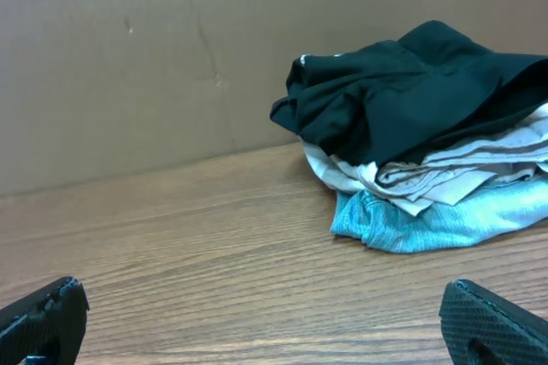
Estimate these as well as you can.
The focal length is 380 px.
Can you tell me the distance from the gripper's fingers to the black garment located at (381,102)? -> 27.2 centimeters
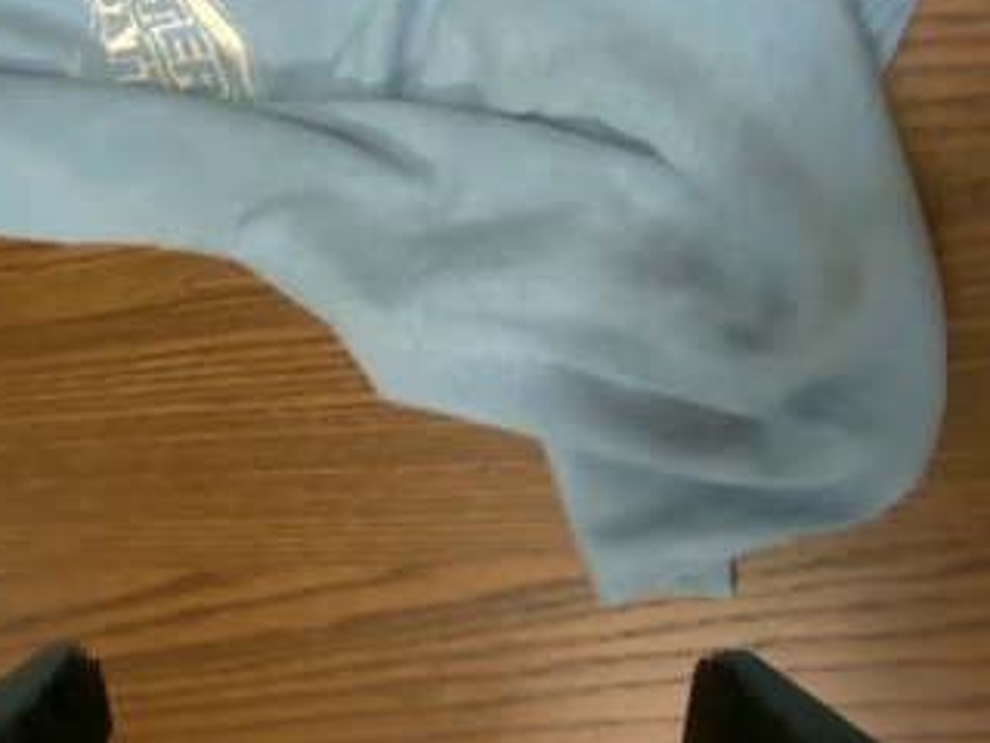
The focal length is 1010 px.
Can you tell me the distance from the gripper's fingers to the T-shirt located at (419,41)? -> 20.0 centimeters
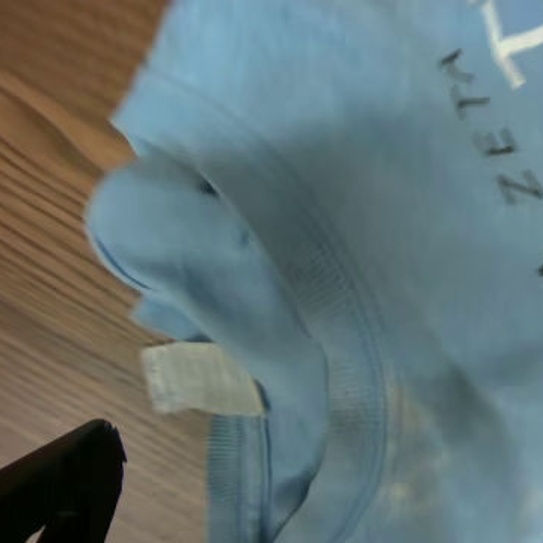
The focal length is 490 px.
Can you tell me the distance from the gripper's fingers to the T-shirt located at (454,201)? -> 12.2 centimeters
